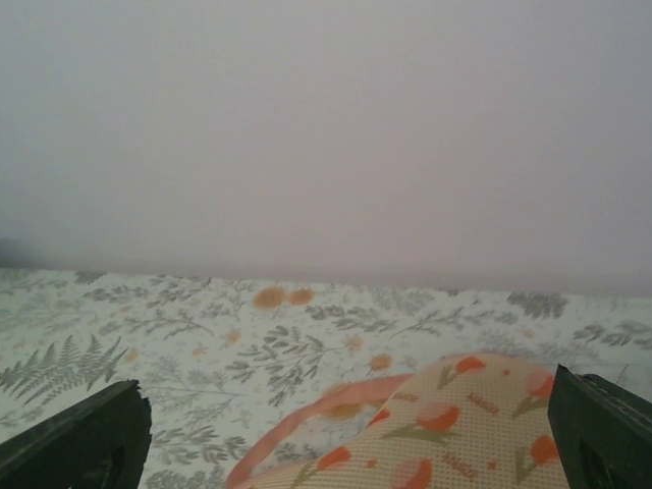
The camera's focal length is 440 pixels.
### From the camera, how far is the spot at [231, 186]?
~19.8 inches.

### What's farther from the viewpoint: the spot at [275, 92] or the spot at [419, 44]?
The spot at [275, 92].

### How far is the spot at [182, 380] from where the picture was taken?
~17.7 inches.

